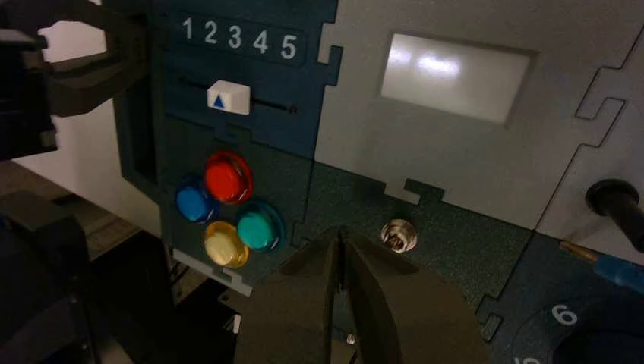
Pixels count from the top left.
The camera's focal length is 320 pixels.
Q: How far off is the top switch located at <399, 236> from whoever took this picture?
A: 0.150 m
Q: From where this photo was taken, how far away is the spot at pixel <203, 164>?
A: 0.194 m
Q: Work out how far the top switch located at <399, 236> is from the spot at pixel <618, 342>.
A: 0.090 m
Q: Could you estimate how far the spot at pixel <618, 342> is from the camera?
A: 0.124 m
Q: So how far away from us is the spot at pixel <614, 321> in this picture?
A: 0.127 m
